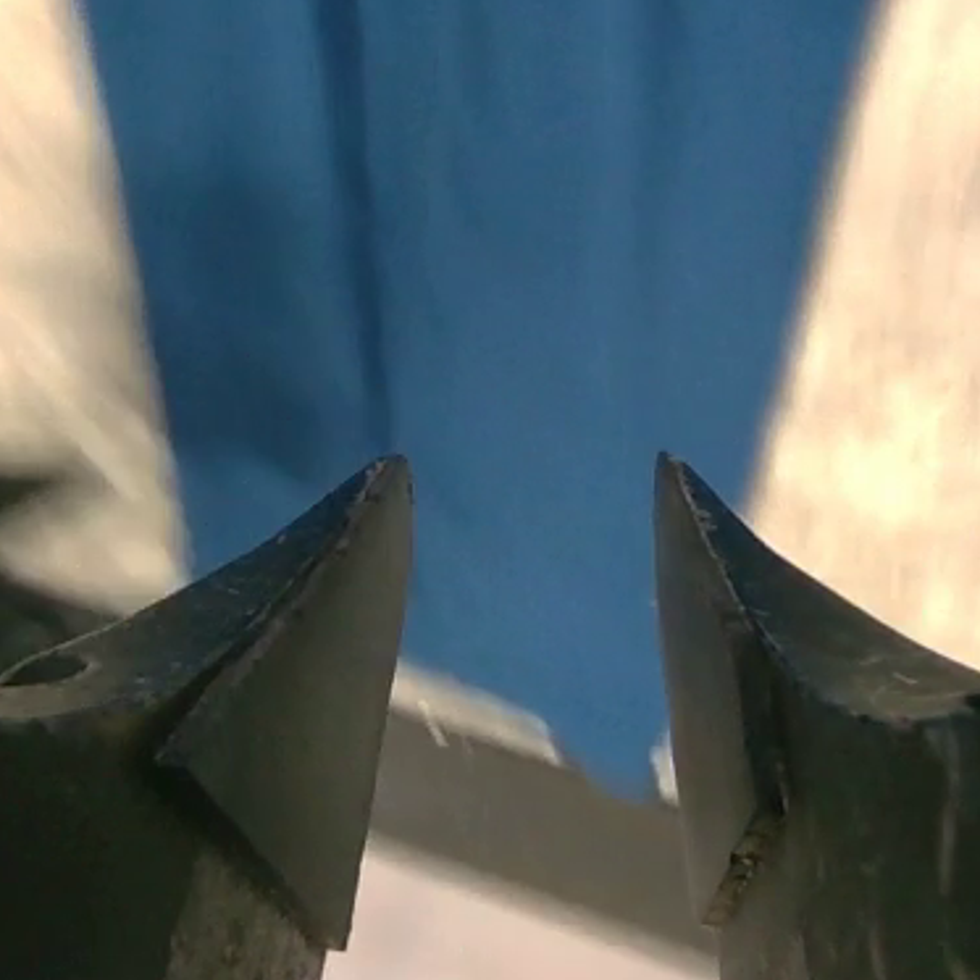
**Question:** how far in front of the tool tip is the navy cloth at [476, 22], along the approach
Answer in meters.
**Answer:** 0.132

**Question:** Does the end effector have to travel left to line up with the navy cloth?
**Answer:** yes

